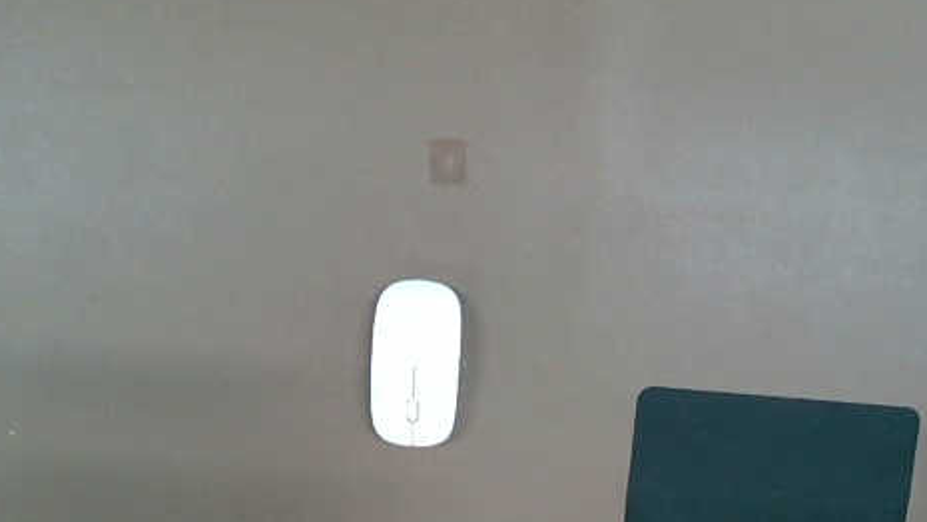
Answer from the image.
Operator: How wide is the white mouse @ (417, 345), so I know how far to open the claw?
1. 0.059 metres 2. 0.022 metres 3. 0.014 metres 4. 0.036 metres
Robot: 1
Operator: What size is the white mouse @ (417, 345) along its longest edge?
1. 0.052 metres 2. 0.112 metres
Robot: 2
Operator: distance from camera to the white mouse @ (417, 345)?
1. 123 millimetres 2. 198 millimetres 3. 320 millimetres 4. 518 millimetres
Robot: 4
